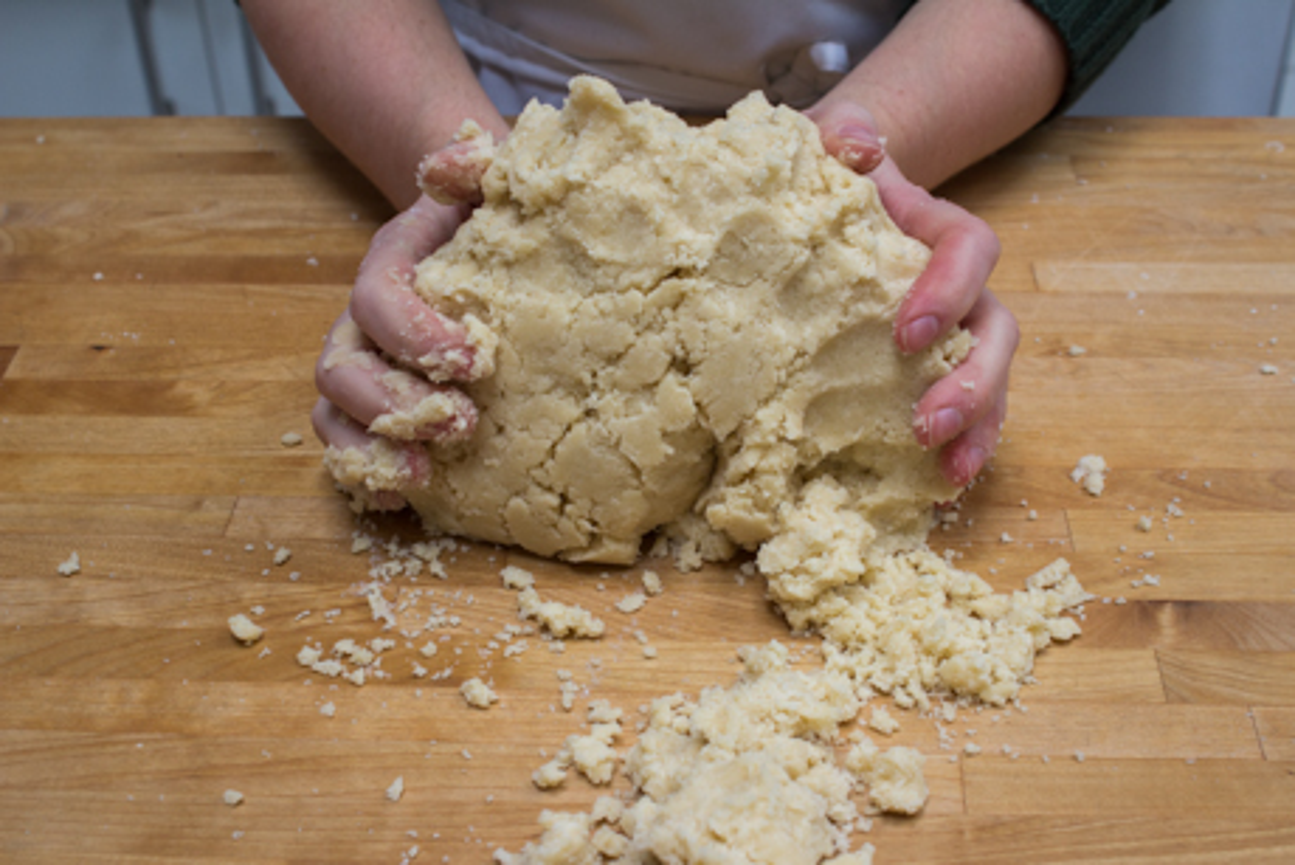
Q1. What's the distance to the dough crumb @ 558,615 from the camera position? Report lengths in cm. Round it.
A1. 54

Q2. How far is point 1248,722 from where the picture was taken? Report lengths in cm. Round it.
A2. 51

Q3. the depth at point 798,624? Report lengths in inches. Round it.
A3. 21

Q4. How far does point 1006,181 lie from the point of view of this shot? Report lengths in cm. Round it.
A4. 70

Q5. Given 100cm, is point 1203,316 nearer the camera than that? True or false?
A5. true

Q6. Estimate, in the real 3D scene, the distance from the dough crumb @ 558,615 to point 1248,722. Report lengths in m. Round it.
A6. 0.19

